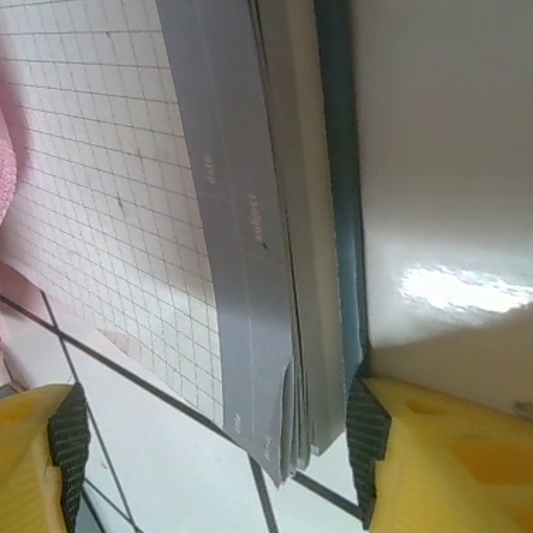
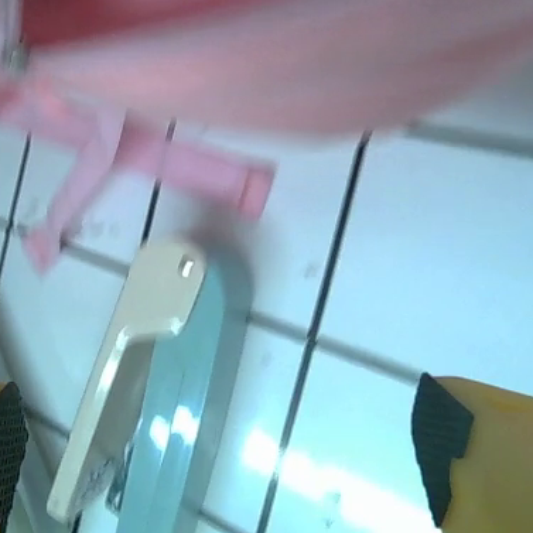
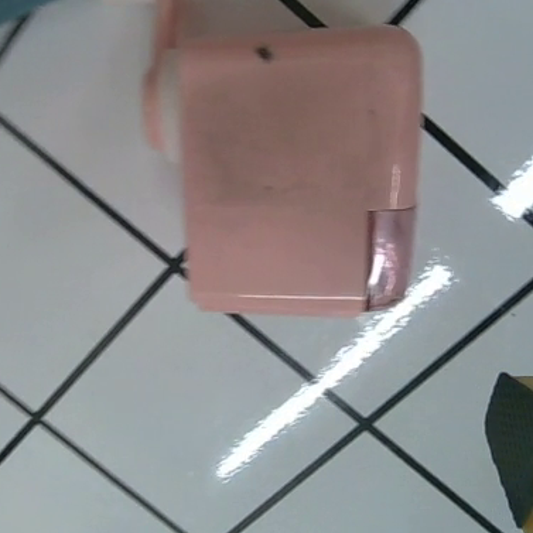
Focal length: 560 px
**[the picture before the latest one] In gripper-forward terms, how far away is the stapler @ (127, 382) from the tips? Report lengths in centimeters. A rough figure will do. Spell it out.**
Thirteen centimetres

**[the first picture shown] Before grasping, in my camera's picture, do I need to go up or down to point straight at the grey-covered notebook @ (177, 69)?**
Up

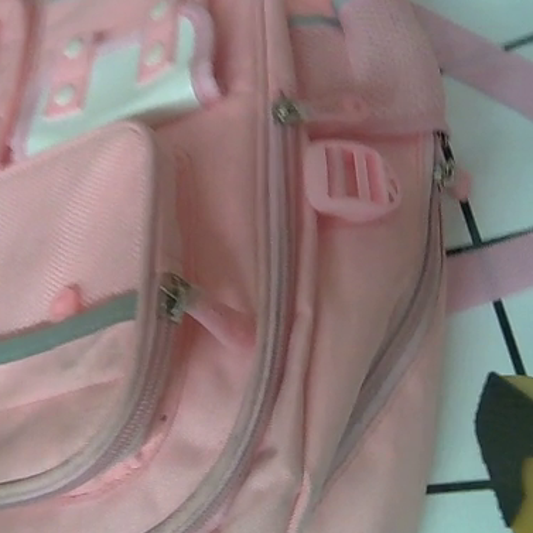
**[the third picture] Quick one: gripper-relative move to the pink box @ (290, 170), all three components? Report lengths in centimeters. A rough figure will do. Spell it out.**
Right two centimetres, up two centimetres and forward seven centimetres

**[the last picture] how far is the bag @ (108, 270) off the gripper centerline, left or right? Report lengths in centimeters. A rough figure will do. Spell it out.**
Left four centimetres

